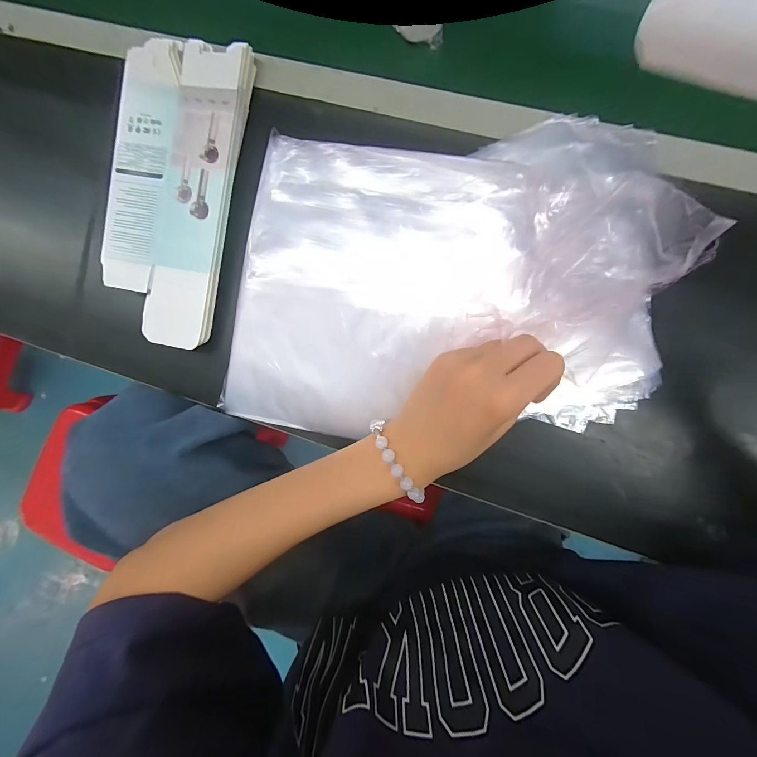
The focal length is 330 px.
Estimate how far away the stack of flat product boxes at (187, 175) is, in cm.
30.0
